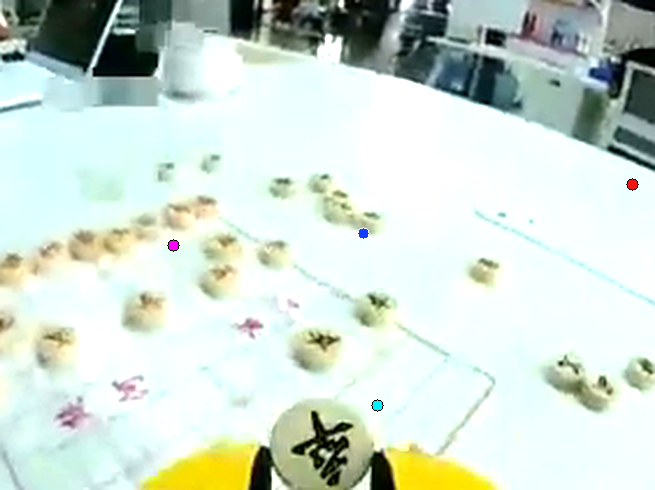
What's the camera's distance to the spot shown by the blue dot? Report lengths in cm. ~43.3 centimetres
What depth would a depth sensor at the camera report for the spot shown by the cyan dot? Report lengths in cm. ~25.8 centimetres
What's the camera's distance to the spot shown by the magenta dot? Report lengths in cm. ~37.1 centimetres
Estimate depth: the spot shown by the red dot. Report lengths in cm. ~71.6 centimetres
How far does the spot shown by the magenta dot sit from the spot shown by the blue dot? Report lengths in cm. ~16.5 centimetres
